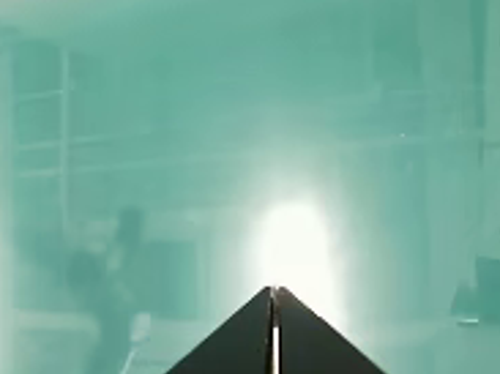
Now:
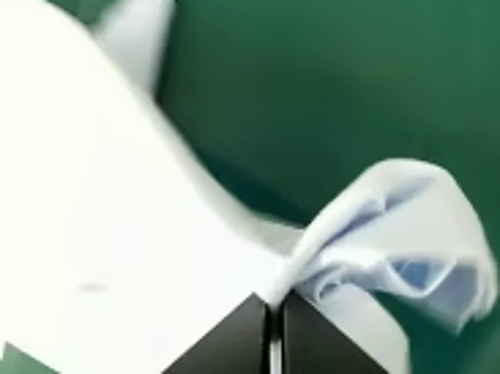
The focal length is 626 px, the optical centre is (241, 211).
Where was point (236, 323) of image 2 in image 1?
on the gripper
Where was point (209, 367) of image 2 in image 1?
on the gripper
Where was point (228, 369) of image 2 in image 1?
on the gripper
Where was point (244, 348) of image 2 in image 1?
on the gripper
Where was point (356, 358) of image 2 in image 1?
on the gripper
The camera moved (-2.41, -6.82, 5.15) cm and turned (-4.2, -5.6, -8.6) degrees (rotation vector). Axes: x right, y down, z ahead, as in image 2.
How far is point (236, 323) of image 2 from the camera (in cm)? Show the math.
Same point in image 1: it moves with the camera, so can't triangulate
Depth by eye: about 14.0 cm
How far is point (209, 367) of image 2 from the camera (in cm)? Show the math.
Same point in image 1: it moves with the camera, so can't triangulate
Depth by eye: about 11.7 cm
